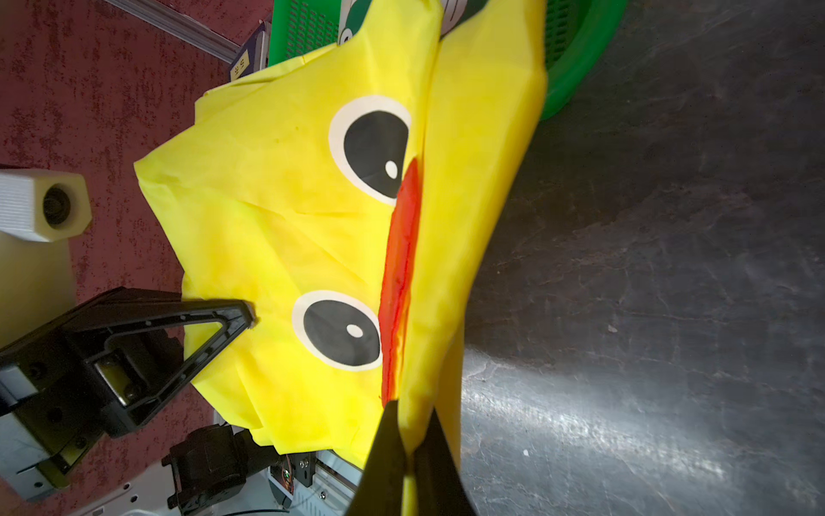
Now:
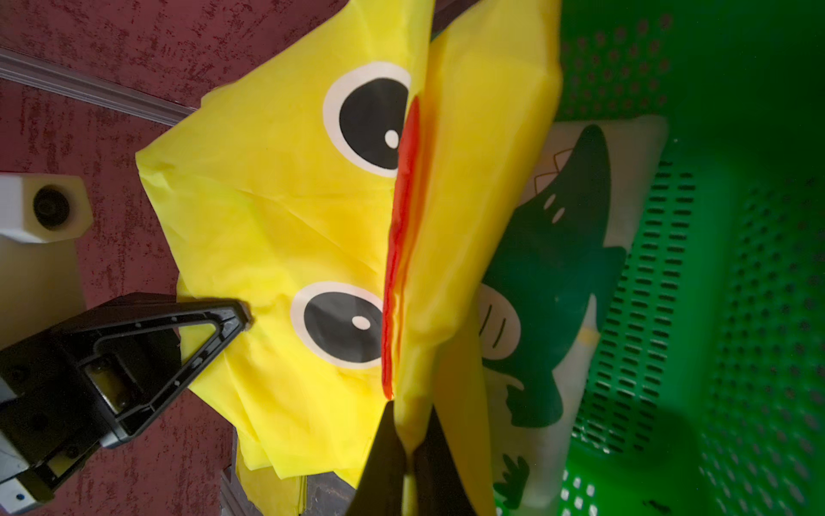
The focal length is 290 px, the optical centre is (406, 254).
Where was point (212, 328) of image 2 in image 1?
moved
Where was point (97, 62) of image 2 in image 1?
out of view
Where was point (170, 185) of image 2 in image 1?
moved
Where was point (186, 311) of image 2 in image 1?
moved
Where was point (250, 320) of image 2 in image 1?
moved
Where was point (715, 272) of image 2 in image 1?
out of view
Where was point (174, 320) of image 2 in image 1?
moved
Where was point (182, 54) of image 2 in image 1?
out of view
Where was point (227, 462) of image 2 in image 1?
hidden
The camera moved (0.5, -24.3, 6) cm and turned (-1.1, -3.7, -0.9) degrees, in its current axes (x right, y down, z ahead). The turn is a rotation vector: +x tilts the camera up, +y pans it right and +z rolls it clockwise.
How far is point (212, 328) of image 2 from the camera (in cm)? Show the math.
Match in image 1: it moved, so can't triangulate
Depth by eye ≈ 16.5 cm
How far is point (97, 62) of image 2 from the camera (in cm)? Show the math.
Match in image 1: out of view, so can't triangulate
Depth by eye ≈ 46.3 cm
